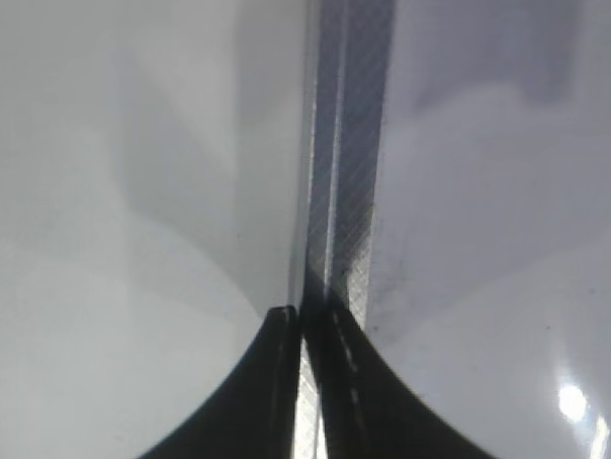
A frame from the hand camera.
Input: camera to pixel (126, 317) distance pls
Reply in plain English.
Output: Looks like 13.1 cm.
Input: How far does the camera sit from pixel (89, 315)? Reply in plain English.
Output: Somewhere near 13.0 cm.
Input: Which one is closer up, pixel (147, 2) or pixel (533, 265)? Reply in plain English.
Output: Pixel (147, 2) sits closer.
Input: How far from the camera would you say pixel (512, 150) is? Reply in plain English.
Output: It's roughly 12.5 cm from the lens.
